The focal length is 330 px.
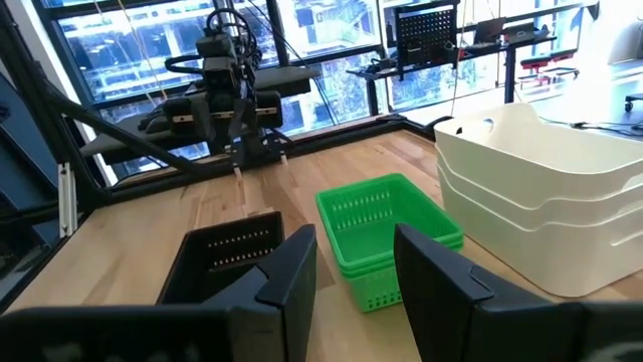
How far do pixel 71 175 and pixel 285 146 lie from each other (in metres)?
0.440

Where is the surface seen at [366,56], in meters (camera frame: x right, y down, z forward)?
(0.371, -1.182, 3.068)

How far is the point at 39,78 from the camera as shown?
1.883 ft

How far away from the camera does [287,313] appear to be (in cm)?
6.1

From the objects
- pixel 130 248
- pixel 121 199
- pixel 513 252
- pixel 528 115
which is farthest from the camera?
pixel 121 199

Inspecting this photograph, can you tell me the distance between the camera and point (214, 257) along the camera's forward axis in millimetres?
408

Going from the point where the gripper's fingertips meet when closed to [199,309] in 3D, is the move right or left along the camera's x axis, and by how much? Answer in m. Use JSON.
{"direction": "left", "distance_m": 0.024}

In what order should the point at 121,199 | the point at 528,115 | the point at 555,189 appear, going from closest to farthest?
the point at 555,189 → the point at 528,115 → the point at 121,199

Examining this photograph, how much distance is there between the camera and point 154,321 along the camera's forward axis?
0.035 metres

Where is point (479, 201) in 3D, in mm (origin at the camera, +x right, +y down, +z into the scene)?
(160, 20, 342)

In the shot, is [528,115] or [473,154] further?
[528,115]

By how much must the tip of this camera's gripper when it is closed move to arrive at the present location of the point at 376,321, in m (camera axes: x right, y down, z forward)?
(0.035, 0.110, 0.193)

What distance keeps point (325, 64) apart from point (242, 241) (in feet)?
9.416

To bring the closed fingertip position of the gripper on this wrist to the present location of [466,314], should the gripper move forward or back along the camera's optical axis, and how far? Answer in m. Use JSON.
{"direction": "back", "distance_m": 0.047}

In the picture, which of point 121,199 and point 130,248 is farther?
point 121,199

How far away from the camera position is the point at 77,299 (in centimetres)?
40.7

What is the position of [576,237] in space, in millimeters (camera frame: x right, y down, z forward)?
(196, 44, 255)

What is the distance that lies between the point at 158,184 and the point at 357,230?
0.504 metres

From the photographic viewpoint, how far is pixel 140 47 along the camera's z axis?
2.650 meters

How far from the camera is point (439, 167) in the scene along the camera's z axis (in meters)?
0.395

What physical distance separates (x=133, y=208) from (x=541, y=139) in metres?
0.706

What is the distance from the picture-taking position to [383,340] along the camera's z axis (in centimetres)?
28.2

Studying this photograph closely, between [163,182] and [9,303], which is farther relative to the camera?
[163,182]

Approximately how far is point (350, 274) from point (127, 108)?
313.8 cm

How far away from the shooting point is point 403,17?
2.371 m

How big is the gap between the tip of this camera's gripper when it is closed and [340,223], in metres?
0.337

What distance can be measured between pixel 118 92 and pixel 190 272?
298.8 centimetres
